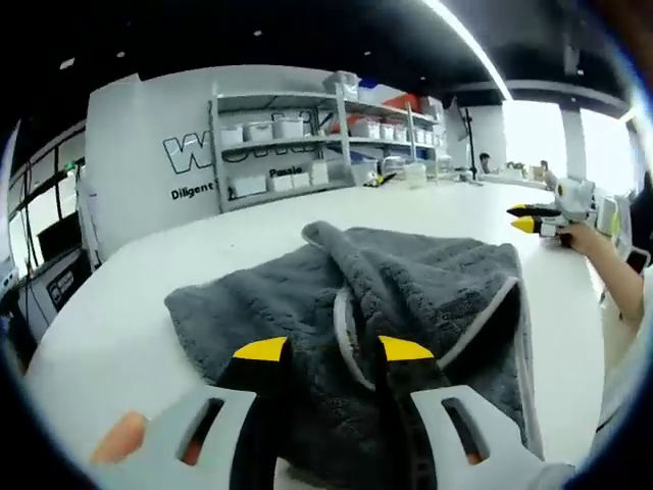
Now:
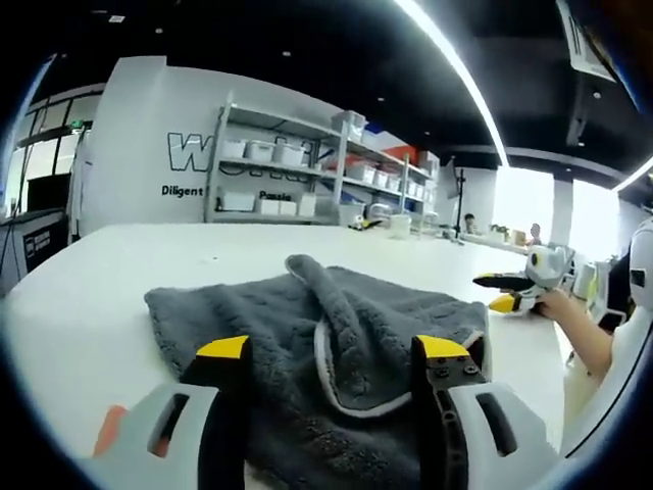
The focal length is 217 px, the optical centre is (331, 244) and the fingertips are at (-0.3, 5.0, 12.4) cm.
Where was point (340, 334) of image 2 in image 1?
[362, 299]
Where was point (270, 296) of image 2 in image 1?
[291, 271]
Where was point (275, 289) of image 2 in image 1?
[296, 262]
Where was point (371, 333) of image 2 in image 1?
[397, 292]
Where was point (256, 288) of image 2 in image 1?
[277, 265]
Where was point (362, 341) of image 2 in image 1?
[387, 303]
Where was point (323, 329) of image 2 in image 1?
[345, 296]
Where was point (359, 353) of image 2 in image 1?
[385, 318]
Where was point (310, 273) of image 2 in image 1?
[326, 239]
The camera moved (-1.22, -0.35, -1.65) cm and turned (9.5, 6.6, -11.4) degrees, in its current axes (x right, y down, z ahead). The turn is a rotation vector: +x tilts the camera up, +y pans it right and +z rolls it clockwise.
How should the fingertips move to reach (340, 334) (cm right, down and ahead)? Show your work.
Match in image 1: (362, 299)
Lens distortion: small
With the camera's turn undone = (362, 299) rotated by (-9.5, -6.6, 11.4) degrees = (322, 342)
Disparity in x = 322 - 340 = -18 px
Pixels from centre = 322 - 331 = -9 px
Depth = (focal length * move right - pixels from centre * move ahead) / disparity = (217 * (-1.22) - (-9) * (-1.65)) / (-18) = (-264.74 - 14.85) / (-18) = -279.59 / (-18) = 15.5 cm
Right of the camera ≈ 0.7 cm
Down from the camera ≈ 6.9 cm
Offset = (right, down, depth) - fingertips = (0.7, 6.9, 15.5) - (-0.3, 5.0, 12.4) = (1.0, 1.9, 3.1) cm
If I closed now, would that point be between the fingertips? no
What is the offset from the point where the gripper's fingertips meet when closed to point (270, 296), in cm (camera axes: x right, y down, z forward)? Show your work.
Match in image 1: (291, 271)
Lens distortion: too large to triangulate
Depth ≈ 24.7 cm
Right of the camera ≈ -7.2 cm
Down from the camera ≈ 6.2 cm
Offset = (right, down, depth) - fingertips = (-7.2, 6.2, 24.7) - (-0.3, 5.0, 12.4) = (-6.9, 1.2, 12.3) cm
If I closed now, would that point be between the fingertips? no
